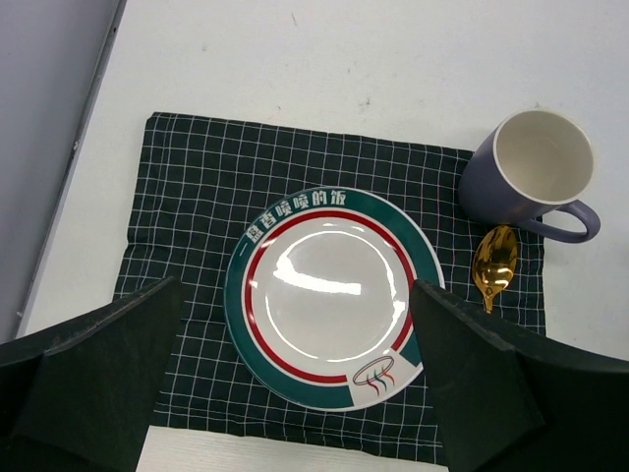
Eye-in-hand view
Input: Suppose you stand behind the camera facing the same way. Which shoulder, left or right, is the mug closer to?
Output: right
Input: After mirroring the image left-to-right, on which side of the gripper, right or left, would the mug sit?
Output: left
